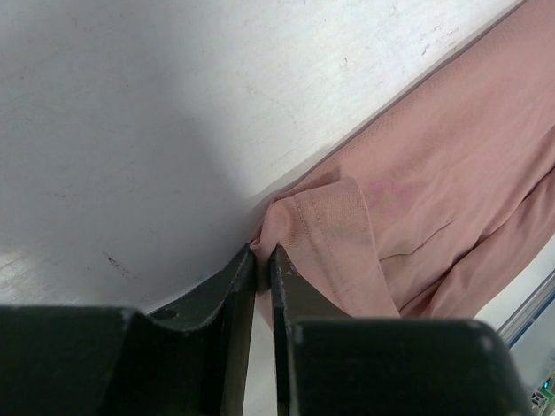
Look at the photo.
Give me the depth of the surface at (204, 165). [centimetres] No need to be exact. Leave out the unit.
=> 12
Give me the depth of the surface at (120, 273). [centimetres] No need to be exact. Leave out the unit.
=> 12
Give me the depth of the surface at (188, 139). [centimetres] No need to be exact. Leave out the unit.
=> 12
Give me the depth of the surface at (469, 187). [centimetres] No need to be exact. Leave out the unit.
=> 23
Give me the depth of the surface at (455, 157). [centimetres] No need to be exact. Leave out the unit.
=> 21
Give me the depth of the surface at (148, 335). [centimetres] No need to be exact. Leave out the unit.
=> 4
